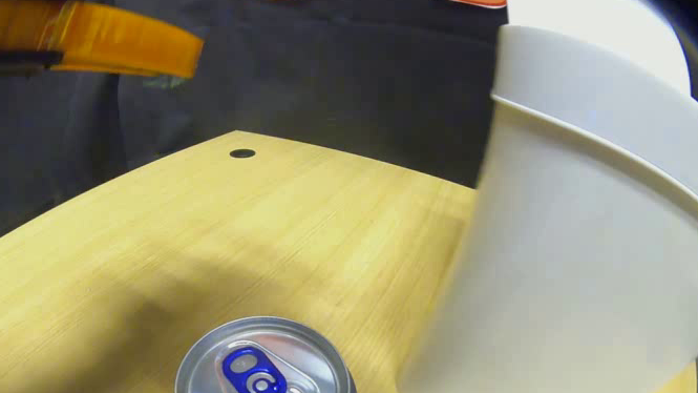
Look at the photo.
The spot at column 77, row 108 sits 0.45 m from the camera.
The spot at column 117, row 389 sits 0.16 m from the camera.
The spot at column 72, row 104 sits 0.44 m from the camera.
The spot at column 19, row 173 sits 0.43 m from the camera.
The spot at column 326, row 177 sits 0.49 m from the camera.
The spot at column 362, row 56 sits 0.48 m from the camera.
